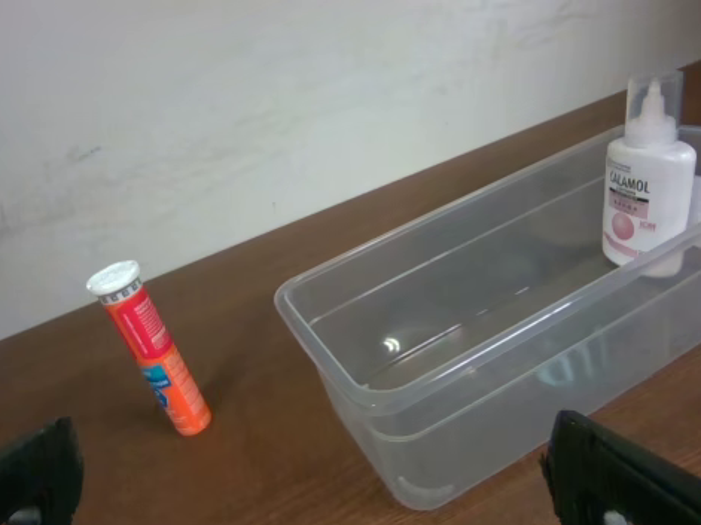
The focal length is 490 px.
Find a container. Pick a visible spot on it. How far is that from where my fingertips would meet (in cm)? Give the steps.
Where the fingertips would meet: pixel (313, 439), depth ≈ 9.5 cm
Container: pixel (474, 326), depth ≈ 36.9 cm
Forward = object depth − fingertip depth = 36.9 − 9.5 = 27.4 cm
Right of the fingertips ≈ 12.0 cm
Down from the fingertips ≈ 1.0 cm
Total distance = √(forward² + right² + down²) = √(27.4² + 12.0² + 1.0²) = 29.9 cm
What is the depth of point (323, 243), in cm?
56.6
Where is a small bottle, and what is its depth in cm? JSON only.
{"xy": [649, 165], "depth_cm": 32.6}
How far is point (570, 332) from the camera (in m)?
0.230
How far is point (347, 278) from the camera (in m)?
0.304
